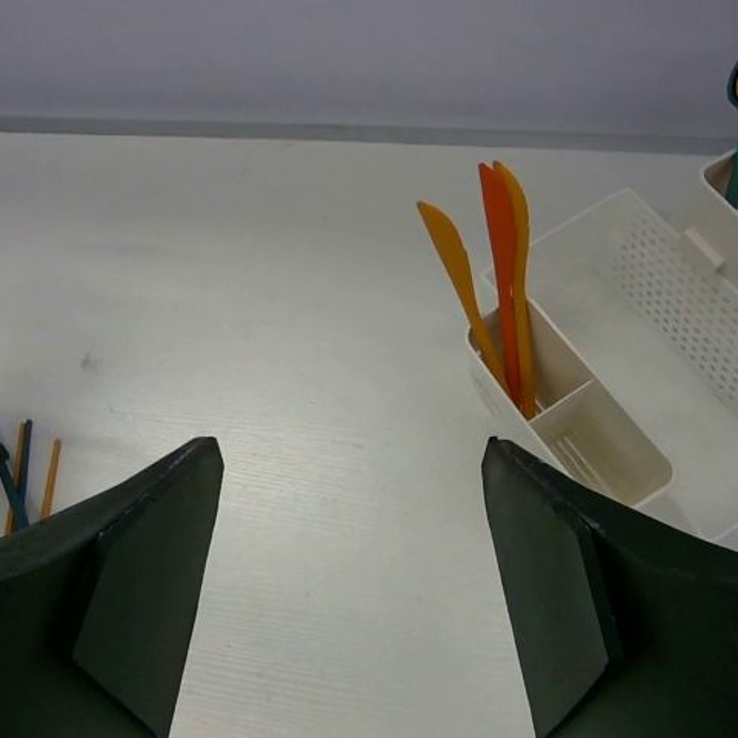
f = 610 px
<question>whats the distance gripper tips -> the containers located at (661,323)
Options: 0.374 metres | 0.819 metres</question>
<answer>0.374 metres</answer>
